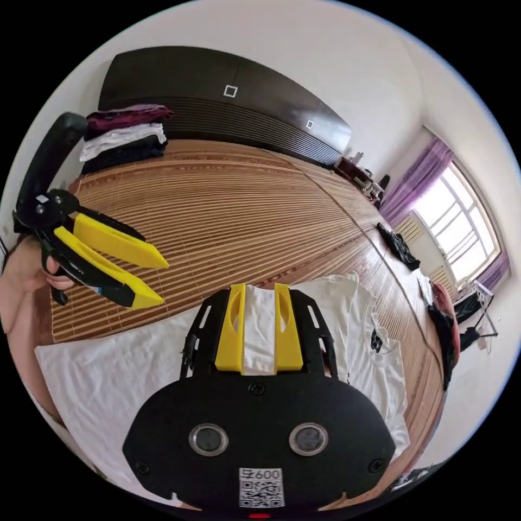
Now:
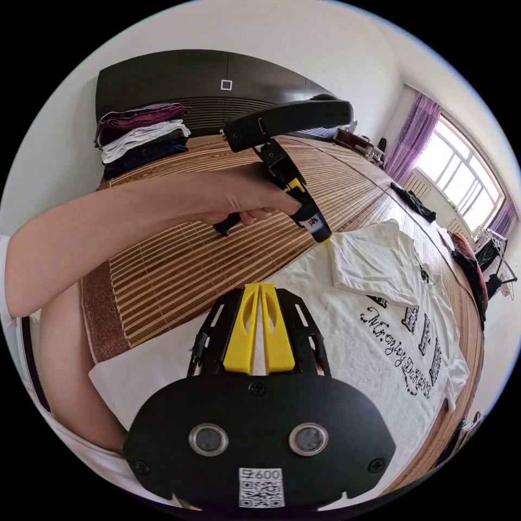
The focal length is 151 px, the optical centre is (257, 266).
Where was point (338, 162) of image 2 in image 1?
[321, 193]
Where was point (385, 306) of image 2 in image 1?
hidden
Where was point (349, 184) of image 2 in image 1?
[320, 221]
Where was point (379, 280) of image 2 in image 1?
hidden
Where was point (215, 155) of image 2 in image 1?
[182, 168]
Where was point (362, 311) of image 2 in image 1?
hidden
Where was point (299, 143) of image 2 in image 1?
[287, 166]
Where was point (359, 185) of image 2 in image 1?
[332, 223]
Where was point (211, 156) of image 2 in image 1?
[177, 168]
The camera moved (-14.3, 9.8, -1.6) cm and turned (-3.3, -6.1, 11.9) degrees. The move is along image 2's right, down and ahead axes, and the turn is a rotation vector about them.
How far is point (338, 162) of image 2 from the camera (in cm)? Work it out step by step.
Match in image 1: (321, 193)
Lens distortion: too large to triangulate
Depth by eye ≈ 73.0 cm
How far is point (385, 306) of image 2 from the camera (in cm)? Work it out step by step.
Match in image 1: hidden, so can't triangulate
Depth by eye ≈ 24.9 cm
